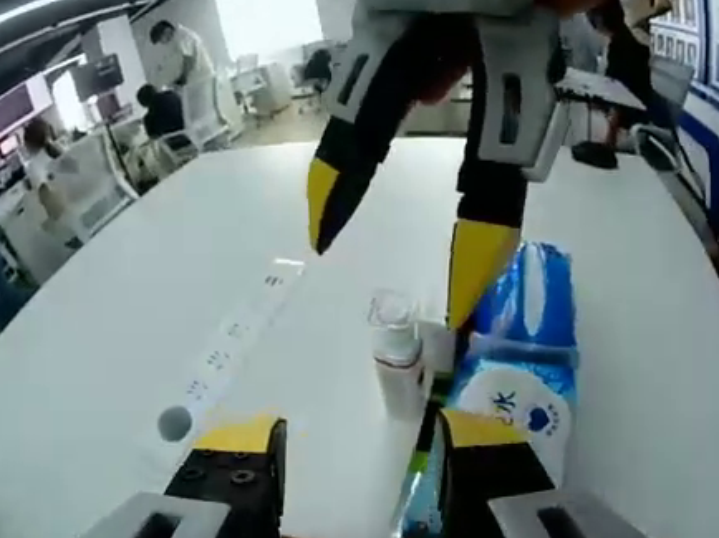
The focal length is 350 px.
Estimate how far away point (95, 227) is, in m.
1.907
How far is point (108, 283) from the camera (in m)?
0.507
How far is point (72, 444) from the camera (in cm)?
26.8
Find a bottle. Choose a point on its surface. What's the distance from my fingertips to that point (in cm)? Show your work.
Where the fingertips would meet: pixel (342, 402), depth ≈ 12.4 cm
Bottle: pixel (395, 336), depth ≈ 20.3 cm
Ahead = object depth − fingertip depth = 20.3 − 12.4 = 7.9 cm
Right of the fingertips ≈ 3.0 cm
Down from the fingertips ≈ -0.9 cm
Distance = √(ahead² + right² + down²) = √(7.9² + 3.0² + (-0.9)²) = 8.5 cm
